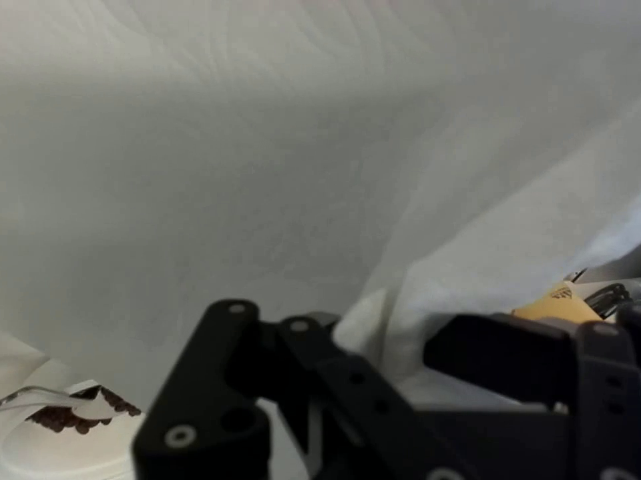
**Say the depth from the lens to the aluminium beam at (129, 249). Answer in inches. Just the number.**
not found

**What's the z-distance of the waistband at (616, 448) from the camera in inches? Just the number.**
not in this picture

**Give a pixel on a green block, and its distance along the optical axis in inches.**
not in view

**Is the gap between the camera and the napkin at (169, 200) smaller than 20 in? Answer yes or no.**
yes

